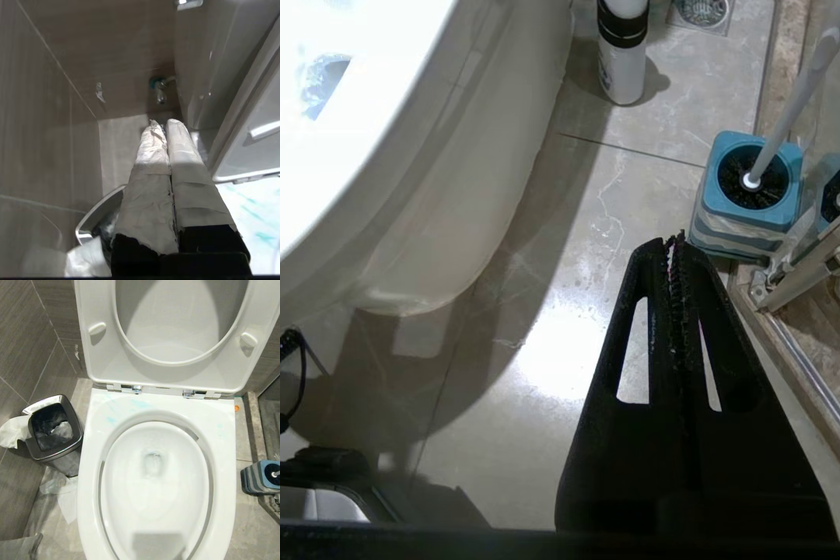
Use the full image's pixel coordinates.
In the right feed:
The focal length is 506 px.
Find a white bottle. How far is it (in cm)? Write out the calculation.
Position in the image: (623, 47)
Endpoints: (598, 52), (645, 52)
Apparent size = 645 - 598 = 47 px
Physical size ≈ 5.9 cm
Distance = focal length * physical size / apparent size = 506 * 5.9 / 47 = 63.5 cm
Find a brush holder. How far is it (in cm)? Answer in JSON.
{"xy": [752, 186], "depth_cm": 53.5}
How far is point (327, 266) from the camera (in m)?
0.311
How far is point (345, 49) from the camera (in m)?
0.504
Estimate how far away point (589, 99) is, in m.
0.726
